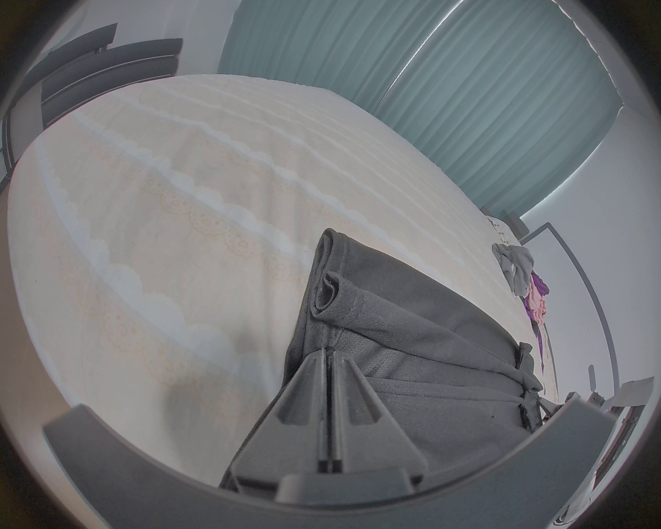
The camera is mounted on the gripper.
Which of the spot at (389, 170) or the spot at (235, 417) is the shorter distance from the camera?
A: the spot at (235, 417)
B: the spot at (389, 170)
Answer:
A
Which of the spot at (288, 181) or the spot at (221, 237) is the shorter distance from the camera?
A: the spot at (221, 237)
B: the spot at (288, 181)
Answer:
A
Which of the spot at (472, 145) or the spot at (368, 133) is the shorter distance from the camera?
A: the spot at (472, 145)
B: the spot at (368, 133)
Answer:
B
